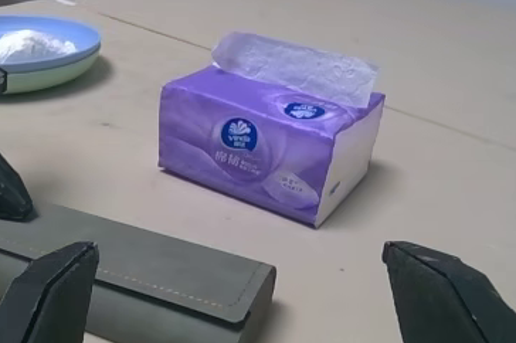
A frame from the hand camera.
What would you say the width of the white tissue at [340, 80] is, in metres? 0.027 metres.
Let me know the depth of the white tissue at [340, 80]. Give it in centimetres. 33.9 centimetres.
